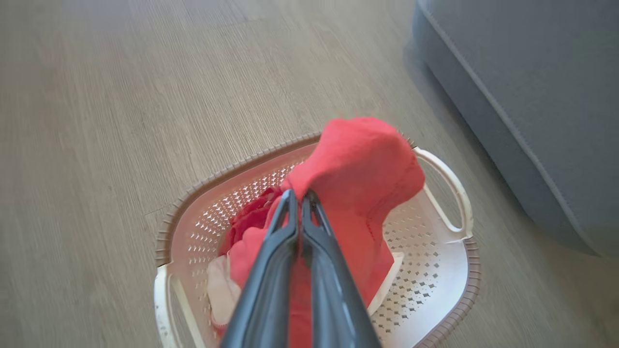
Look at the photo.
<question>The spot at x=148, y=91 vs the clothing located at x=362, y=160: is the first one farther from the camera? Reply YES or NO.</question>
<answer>YES</answer>
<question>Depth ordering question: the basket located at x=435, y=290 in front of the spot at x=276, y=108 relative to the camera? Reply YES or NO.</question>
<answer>YES</answer>
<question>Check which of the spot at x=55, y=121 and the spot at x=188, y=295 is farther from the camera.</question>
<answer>spot at x=55, y=121</answer>
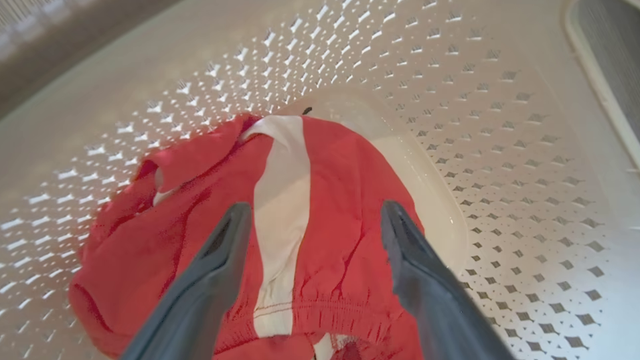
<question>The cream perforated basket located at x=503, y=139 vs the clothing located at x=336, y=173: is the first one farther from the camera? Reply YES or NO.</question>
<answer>NO</answer>
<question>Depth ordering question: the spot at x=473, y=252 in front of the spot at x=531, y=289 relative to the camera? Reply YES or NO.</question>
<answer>NO</answer>
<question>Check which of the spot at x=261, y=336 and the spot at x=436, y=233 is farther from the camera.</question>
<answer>spot at x=436, y=233</answer>
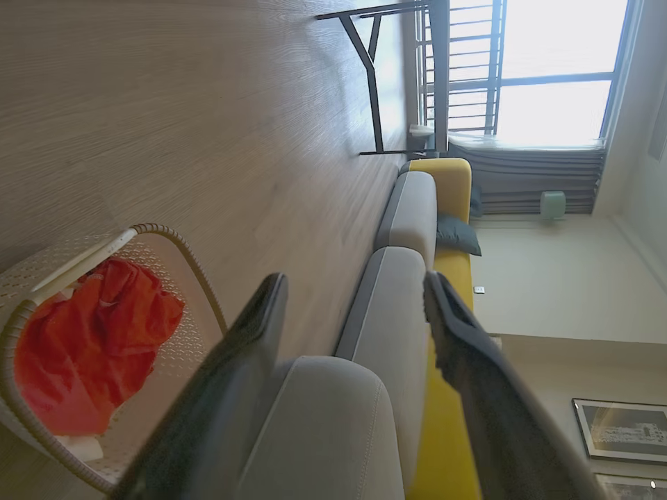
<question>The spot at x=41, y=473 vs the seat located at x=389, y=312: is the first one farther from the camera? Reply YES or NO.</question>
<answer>NO</answer>
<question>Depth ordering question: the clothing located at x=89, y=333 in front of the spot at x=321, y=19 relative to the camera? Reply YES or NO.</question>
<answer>YES</answer>
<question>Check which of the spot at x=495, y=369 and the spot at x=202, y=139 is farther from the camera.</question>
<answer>spot at x=202, y=139</answer>
